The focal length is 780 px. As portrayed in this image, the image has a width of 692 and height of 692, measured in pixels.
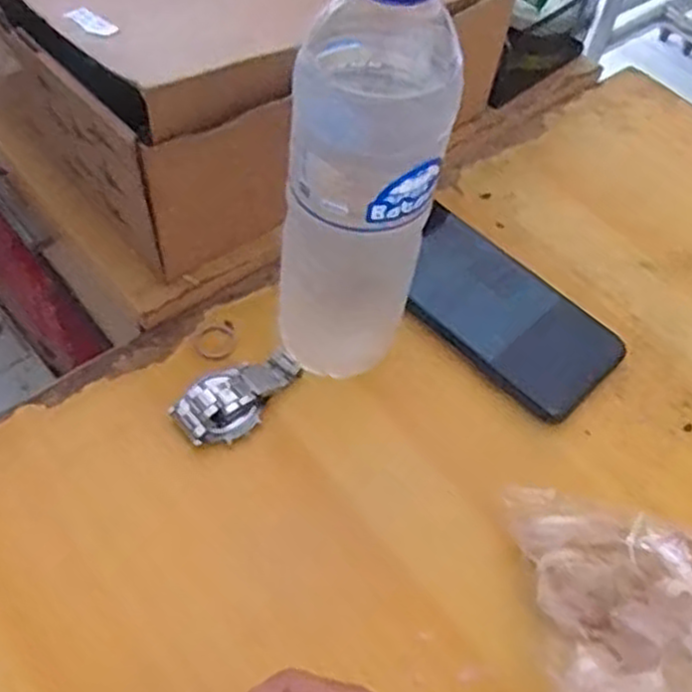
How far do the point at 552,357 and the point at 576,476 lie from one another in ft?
0.209

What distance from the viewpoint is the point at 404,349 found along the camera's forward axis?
0.426 m

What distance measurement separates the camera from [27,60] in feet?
1.294

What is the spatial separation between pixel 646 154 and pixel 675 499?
0.852 ft

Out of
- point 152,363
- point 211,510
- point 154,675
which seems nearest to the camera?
point 154,675

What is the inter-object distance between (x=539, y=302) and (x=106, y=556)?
0.874 feet

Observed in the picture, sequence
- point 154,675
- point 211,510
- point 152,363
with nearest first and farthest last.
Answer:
1. point 154,675
2. point 211,510
3. point 152,363

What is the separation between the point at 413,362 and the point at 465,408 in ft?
0.122

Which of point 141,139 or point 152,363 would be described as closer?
point 141,139

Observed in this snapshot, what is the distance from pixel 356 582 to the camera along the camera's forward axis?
367 millimetres

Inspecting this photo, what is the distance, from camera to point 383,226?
0.315 m

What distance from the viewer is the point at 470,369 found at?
42.3 cm

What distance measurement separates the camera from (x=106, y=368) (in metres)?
0.408

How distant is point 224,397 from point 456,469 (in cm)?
12.2

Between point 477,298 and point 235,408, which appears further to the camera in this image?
point 477,298

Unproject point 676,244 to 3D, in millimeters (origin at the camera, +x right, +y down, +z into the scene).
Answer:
(211, -65, 501)

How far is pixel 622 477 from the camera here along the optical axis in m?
0.403

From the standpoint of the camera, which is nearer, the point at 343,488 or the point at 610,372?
the point at 343,488

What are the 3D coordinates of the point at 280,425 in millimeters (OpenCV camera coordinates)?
(-33, 40, 401)

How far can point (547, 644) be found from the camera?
1.122ft

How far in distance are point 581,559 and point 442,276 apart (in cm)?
17.0

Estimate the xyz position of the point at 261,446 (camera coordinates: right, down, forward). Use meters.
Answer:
(-0.042, 0.051, 0.395)

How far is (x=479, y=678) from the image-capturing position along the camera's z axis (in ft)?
1.105
